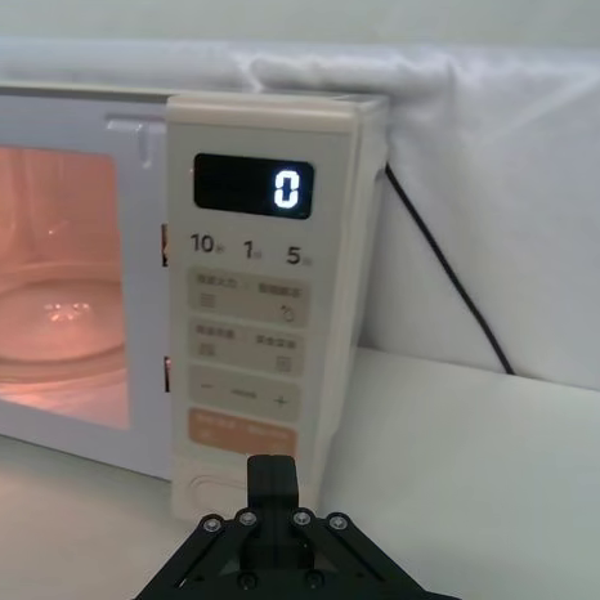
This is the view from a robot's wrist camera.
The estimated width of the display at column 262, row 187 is 23 mm.
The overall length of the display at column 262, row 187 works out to 51 mm.
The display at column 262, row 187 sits 215 mm from the camera.
